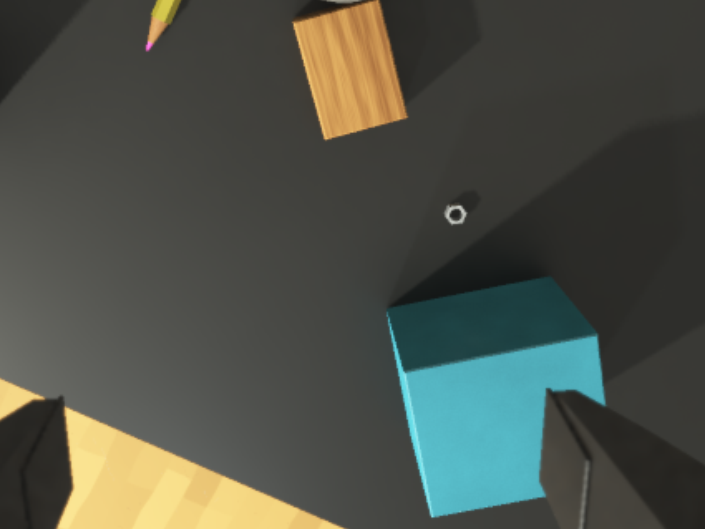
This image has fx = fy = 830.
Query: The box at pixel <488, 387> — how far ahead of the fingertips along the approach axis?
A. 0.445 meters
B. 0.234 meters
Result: B.
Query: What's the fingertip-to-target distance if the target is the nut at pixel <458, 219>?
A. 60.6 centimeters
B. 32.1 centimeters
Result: B.
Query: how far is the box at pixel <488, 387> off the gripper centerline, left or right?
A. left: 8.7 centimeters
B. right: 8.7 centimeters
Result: B.
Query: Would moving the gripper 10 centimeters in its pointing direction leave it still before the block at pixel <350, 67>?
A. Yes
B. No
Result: A.
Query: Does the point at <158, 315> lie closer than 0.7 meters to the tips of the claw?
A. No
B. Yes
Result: B.
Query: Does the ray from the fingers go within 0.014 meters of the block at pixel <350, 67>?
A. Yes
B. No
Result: B.
